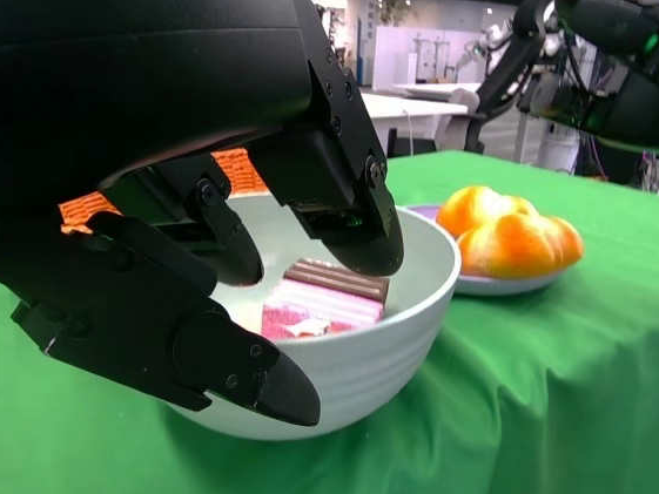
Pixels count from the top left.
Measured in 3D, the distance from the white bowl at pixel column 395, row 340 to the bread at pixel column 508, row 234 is 0.22 m.
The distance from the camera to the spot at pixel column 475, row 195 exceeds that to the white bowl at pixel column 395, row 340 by 0.25 m.
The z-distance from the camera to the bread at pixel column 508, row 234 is 0.36 m.
